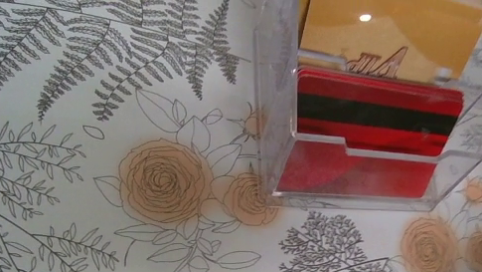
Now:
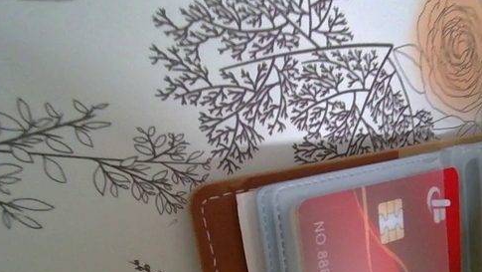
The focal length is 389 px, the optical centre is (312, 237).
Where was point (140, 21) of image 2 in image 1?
[274, 268]
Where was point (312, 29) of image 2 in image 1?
[346, 258]
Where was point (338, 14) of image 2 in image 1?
[358, 249]
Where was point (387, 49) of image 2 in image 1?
[385, 260]
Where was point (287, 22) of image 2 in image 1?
[335, 257]
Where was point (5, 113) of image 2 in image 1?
out of view
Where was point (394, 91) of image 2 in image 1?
out of view
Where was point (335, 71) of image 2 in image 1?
out of view
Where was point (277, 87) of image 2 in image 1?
out of view
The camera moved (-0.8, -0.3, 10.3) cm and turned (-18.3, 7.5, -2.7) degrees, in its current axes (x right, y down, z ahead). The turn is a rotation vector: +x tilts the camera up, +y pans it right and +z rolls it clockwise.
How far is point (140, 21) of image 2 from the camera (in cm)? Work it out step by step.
Match in image 1: (274, 268)
Lens distortion: small
Corrected for the turn = (274, 268) rotated by (18.3, -7.5, 2.7) degrees = (221, 138)
Disparity in y = 138 - 21 = 117 px
Pixels from centre = 138 - 237 = -99 px
Depth = (focal length · move down - pixels from centre · move ahead) / disparity = (389 · (-0.3) - (-99) · 10.3) / 117 = (-116.7 - (-1019.7)) / 117 = 903 / 117 = 7.7 cm
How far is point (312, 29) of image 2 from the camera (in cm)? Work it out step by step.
Match in image 1: (346, 258)
Lens distortion: small
Corrected for the turn = (346, 258) rotated by (18.3, -7.5, 2.7) degrees = (297, 132)
Disparity in y = 132 - 29 = 103 px
Pixels from centre = 132 - 237 = -105 px
Depth = (focal length · move down - pixels from centre · move ahead) / disparity = (389 · (-0.3) - (-105) · 10.3) / 103 = (-116.7 - (-1081.5)) / 103 = 964.8 / 103 = 9.4 cm
